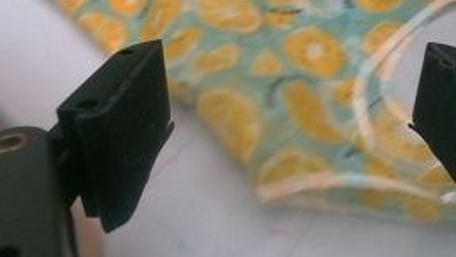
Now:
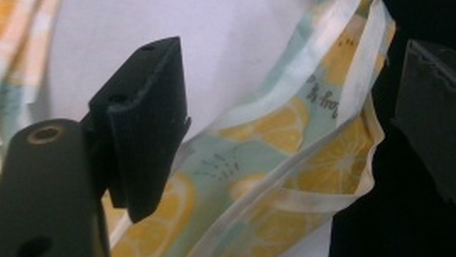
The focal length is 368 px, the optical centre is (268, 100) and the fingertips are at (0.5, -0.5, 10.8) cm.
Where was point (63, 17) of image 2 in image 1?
[406, 56]
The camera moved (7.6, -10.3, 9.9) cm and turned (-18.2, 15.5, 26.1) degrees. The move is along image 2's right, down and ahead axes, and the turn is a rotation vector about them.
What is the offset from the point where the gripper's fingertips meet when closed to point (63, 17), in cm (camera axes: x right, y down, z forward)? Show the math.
Match in image 1: (406, 56)
Lens distortion: small
Corrected for the turn = (406, 56) rotated by (18.2, -15.5, -26.1) degrees = (250, -101)
Disparity in x = 250 - 63 = 187 px
Pixels from centre = 250 - 268 = -18 px
Depth = (focal length * move right - pixels from centre * move ahead) / disparity = (368 * 7.6 - (-18) * 9.9) / 187 = (2796.8 - (-178.2)) / 187 = 2975 / 187 = 15.9 cm
Right of the camera = (x - centre x) * depth / focal length = (63 - 268) * 15.9 / 368 = -8.9 cm
Down from the camera = (y - centre y) * depth / focal length = (17 - 100) * 15.9 / 368 = -3.6 cm
Offset = (right, down, depth) - fingertips = (-8.9, -3.6, 15.9) - (0.5, -0.5, 10.8) = (-9.4, -3.1, 5.1) cm
Is that point where the fingertips would close? no
